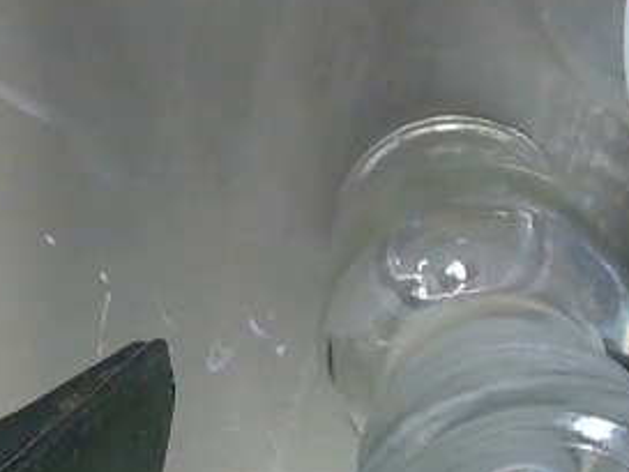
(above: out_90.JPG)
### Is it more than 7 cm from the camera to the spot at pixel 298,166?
yes

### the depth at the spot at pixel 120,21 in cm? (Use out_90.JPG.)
roughly 16.0 cm

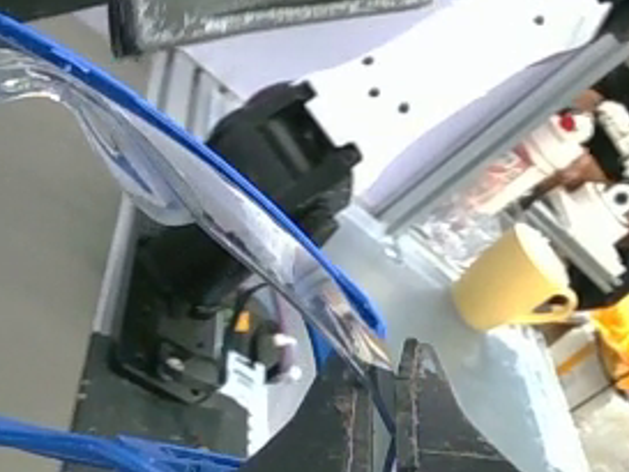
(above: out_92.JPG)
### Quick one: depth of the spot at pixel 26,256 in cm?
roughly 51.7 cm

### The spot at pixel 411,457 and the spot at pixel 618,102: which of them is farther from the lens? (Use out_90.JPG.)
the spot at pixel 618,102

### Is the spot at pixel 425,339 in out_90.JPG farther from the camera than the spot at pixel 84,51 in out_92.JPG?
no

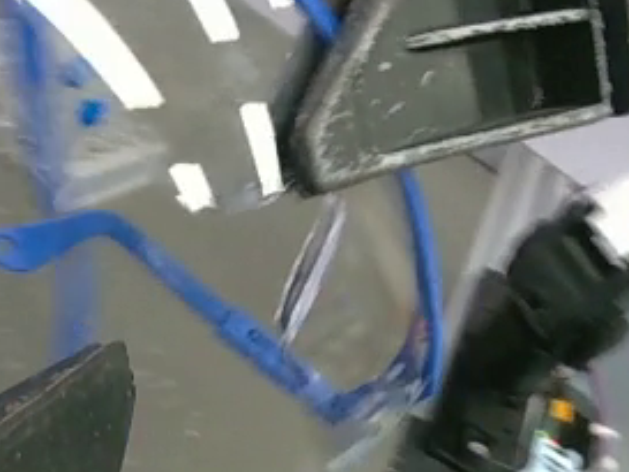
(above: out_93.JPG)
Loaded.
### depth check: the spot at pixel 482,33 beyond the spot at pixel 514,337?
no

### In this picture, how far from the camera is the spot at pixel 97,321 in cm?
roughly 52.4 cm

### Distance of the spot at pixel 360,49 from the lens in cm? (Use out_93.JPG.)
roughly 16.6 cm

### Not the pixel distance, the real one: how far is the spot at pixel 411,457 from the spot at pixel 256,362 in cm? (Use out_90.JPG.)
roughly 10.2 cm

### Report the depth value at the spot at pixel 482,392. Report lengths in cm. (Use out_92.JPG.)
roughly 86.9 cm

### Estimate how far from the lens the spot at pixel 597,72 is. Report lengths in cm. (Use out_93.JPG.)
roughly 19.3 cm

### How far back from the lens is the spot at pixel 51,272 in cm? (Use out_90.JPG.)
roughly 17.9 cm

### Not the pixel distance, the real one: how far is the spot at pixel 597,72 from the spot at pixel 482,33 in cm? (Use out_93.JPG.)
roughly 2.8 cm

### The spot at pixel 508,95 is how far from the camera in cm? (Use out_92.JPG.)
roughly 89.2 cm

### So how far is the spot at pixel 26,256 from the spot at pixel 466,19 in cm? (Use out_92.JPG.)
roughly 28.9 cm

